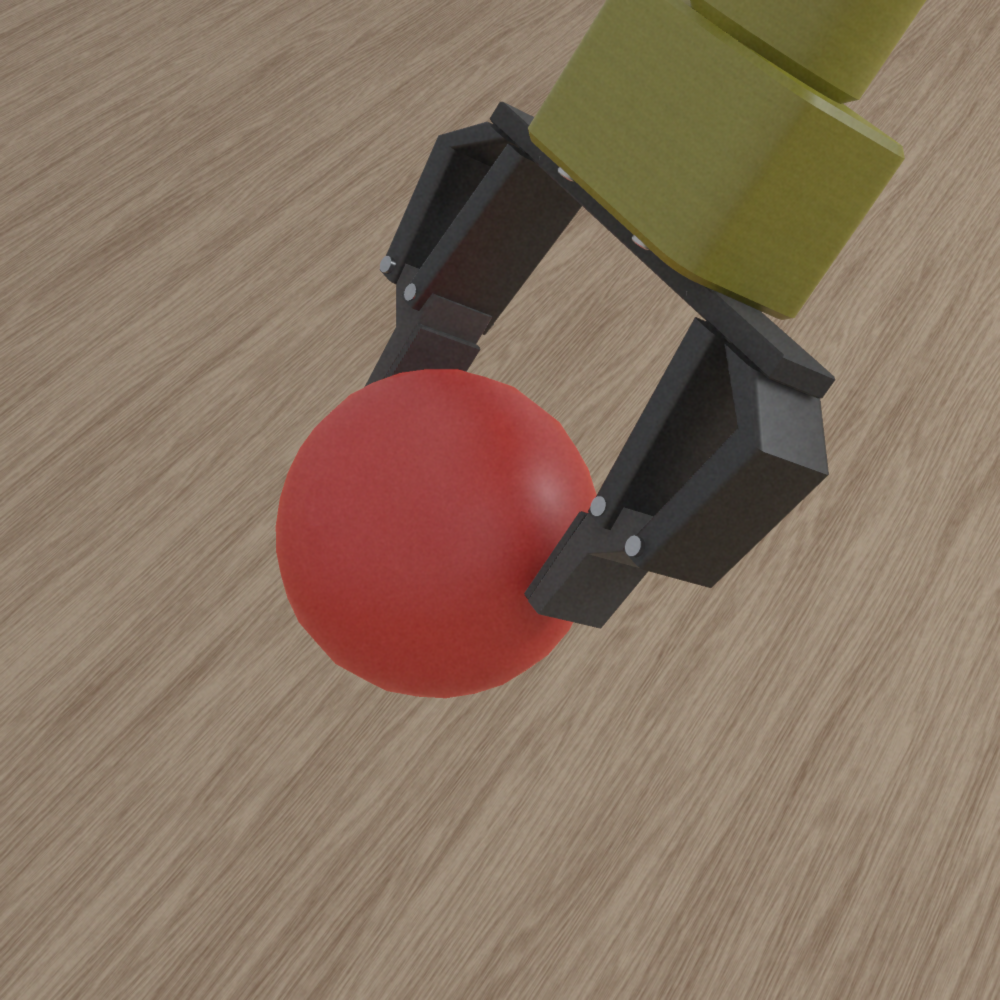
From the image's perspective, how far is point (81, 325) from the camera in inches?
47.73

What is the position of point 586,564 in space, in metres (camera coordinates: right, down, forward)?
(0.020, 0.015, 0.406)

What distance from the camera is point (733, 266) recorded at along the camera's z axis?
0.392 metres

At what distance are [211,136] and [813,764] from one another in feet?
2.718

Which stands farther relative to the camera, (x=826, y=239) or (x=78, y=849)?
(x=78, y=849)

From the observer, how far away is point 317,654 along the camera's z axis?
36.61 inches

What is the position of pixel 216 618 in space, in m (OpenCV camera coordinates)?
(-0.151, 0.063, 0.955)

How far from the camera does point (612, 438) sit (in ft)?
3.569

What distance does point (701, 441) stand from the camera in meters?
0.401

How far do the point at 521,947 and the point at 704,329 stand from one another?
447mm

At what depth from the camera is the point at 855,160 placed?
0.391 m

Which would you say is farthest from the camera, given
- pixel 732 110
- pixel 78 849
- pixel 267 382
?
pixel 267 382

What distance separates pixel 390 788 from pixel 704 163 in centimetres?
51.8

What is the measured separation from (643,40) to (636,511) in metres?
0.107

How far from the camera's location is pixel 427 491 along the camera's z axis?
41.2 cm

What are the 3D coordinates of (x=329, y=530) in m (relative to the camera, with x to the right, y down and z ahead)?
(-0.040, 0.007, 0.421)

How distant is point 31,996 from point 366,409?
43.0cm

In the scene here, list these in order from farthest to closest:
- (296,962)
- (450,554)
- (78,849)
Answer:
(78,849) → (296,962) → (450,554)

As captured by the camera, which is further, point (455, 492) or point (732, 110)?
point (455, 492)

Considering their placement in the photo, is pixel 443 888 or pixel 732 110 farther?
pixel 443 888

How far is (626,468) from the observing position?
0.396 meters

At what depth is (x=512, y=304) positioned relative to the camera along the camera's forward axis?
1.224m

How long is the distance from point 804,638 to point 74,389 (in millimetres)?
500
